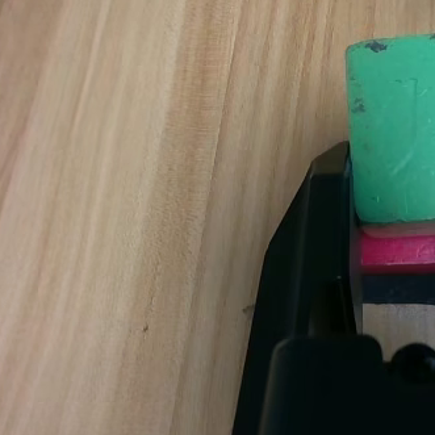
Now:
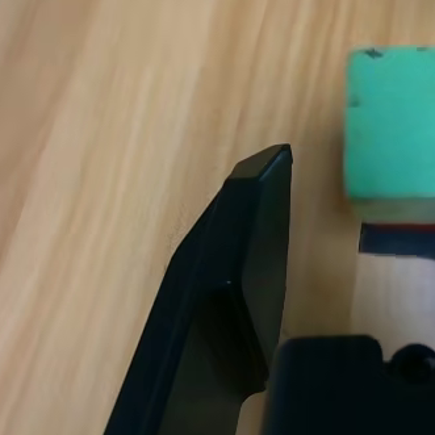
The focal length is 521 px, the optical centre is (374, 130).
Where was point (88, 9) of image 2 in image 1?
[44, 52]
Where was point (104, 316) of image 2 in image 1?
[83, 393]
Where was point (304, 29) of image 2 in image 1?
[279, 59]
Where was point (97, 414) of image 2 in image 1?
out of view
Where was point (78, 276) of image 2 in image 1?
[51, 350]
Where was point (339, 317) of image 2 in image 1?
hidden
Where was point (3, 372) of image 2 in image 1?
out of view
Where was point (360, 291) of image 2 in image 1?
hidden
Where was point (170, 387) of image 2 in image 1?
on the gripper
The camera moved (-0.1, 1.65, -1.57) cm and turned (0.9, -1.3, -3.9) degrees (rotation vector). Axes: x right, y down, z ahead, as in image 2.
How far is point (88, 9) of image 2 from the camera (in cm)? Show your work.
Same point in image 1: (44, 52)
Lens distortion: too large to triangulate
Estimated depth ≈ 23.7 cm
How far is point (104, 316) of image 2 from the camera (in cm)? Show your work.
Same point in image 1: (83, 393)
Lens distortion: too large to triangulate
Estimated depth ≈ 19.3 cm
